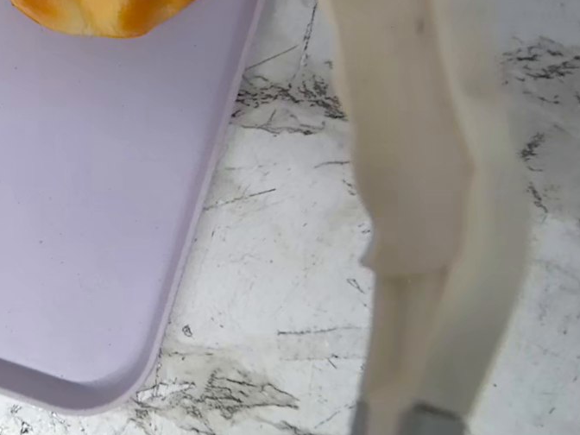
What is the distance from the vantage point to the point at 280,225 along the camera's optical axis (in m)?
0.253

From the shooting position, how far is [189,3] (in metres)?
0.235

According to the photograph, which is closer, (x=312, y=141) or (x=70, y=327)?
(x=70, y=327)

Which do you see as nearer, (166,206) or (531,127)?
(166,206)

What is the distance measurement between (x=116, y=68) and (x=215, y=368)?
125mm

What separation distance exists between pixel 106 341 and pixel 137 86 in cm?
10.0

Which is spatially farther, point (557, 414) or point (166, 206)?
point (557, 414)

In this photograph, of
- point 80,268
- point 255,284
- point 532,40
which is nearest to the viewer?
point 80,268

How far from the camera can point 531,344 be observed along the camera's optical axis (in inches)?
11.08

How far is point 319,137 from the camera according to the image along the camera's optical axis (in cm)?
25.5

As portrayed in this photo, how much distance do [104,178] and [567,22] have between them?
19.0 cm

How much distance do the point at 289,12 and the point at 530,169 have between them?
0.113 metres

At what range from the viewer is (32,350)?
22.6 centimetres

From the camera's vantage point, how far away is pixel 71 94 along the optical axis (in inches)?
8.85

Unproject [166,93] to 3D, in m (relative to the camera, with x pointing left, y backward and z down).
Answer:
(0.051, -0.234, -0.047)

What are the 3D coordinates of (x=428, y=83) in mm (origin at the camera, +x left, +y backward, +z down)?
(-14, -77, -14)

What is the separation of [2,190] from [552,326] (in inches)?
9.18

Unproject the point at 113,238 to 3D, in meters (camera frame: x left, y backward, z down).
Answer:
(0.073, -0.232, 0.008)

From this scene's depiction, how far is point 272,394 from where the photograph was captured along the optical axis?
256mm

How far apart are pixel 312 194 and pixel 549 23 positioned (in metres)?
0.108

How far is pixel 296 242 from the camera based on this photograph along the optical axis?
255 mm

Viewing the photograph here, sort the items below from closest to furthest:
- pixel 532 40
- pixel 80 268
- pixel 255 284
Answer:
pixel 80 268 → pixel 255 284 → pixel 532 40

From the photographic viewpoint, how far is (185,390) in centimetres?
24.6
